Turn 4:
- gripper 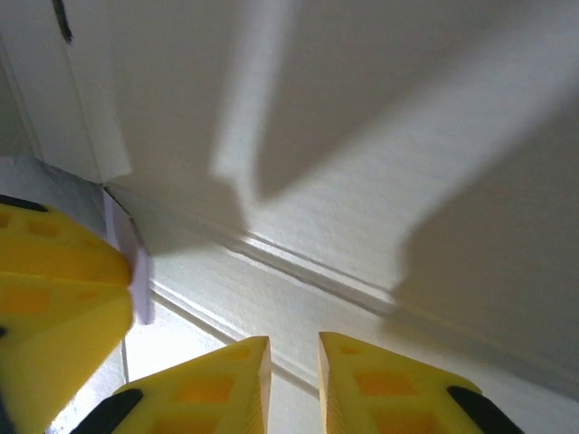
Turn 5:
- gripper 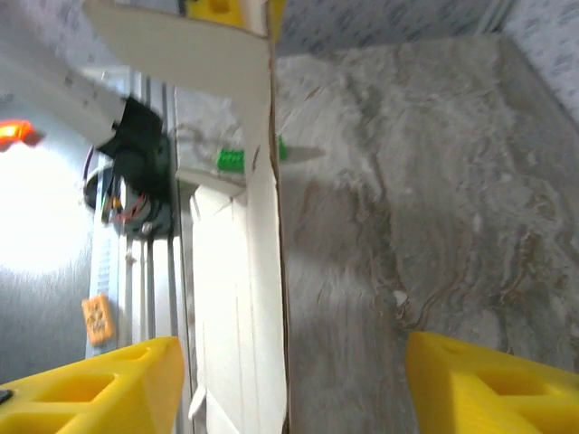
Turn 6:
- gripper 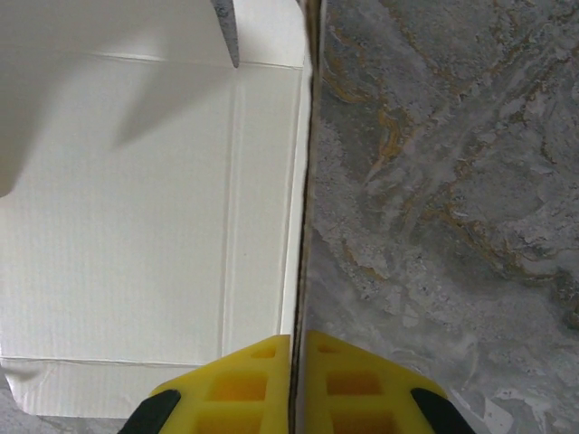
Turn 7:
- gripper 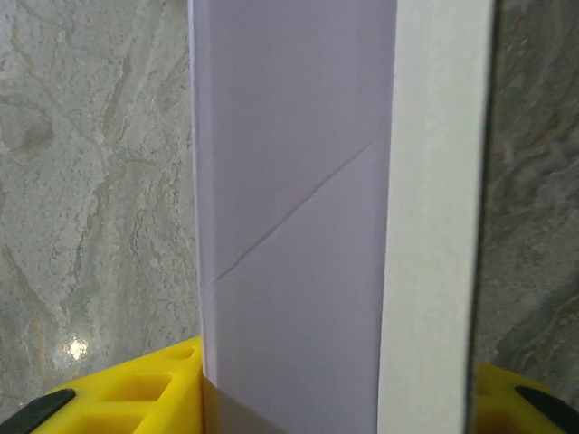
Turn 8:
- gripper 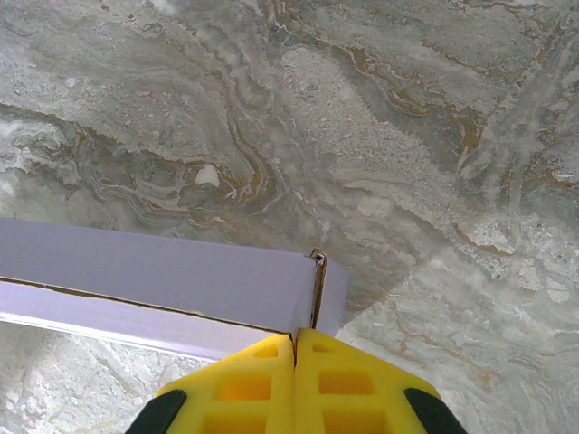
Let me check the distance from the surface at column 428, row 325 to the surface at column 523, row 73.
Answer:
approx. 19.0 cm
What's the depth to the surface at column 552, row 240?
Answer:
approx. 22.6 cm
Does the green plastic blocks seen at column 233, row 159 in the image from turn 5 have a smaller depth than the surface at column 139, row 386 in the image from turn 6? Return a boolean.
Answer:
false
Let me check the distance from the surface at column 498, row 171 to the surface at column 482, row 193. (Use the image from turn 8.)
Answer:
approx. 1.9 cm
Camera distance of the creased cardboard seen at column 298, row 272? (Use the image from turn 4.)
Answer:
approx. 10.2 cm
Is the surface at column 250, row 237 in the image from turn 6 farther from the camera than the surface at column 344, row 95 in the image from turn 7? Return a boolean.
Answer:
true
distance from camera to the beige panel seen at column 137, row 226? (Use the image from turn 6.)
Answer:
approx. 21.3 cm
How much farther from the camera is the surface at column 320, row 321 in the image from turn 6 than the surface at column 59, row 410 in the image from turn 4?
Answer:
14.1 cm
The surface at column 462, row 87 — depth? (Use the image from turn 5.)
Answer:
approx. 68.8 cm
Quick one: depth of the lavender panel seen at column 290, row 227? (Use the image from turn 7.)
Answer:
approx. 6.5 cm
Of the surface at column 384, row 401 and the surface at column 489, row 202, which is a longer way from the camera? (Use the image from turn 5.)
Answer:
the surface at column 489, row 202
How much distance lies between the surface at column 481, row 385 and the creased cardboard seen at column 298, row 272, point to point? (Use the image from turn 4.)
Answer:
approx. 5.3 cm
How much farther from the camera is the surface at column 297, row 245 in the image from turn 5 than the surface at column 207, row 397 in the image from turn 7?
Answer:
45.7 cm
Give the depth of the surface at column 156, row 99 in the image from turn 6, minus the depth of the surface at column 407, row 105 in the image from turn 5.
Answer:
-46.5 cm
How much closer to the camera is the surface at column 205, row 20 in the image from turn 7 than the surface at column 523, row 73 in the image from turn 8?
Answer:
19.0 cm
